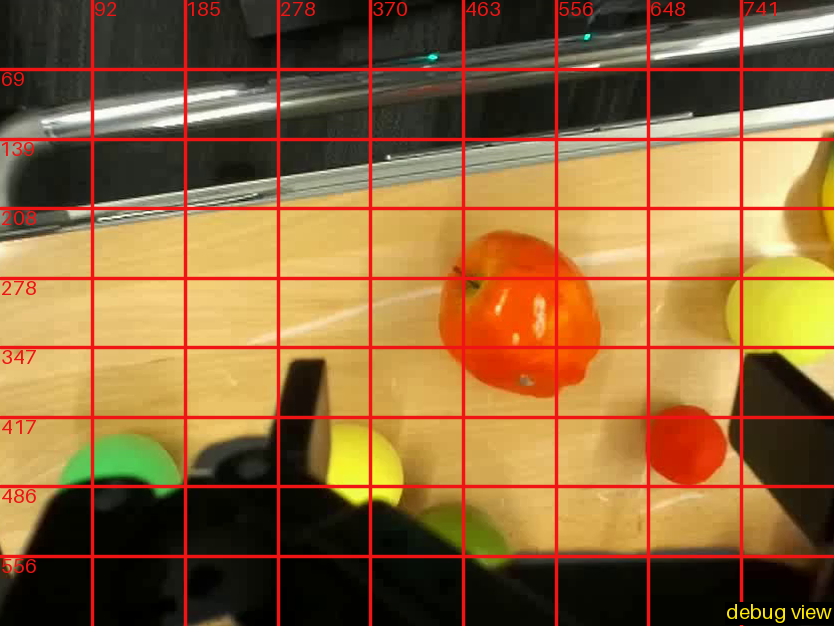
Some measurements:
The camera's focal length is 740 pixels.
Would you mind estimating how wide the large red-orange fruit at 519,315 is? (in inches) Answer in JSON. {"answer_in": 3.3}
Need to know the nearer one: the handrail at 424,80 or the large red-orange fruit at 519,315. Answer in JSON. {"answer": "large red-orange fruit"}
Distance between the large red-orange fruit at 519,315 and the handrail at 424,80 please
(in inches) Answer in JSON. {"answer_in": 6.1}
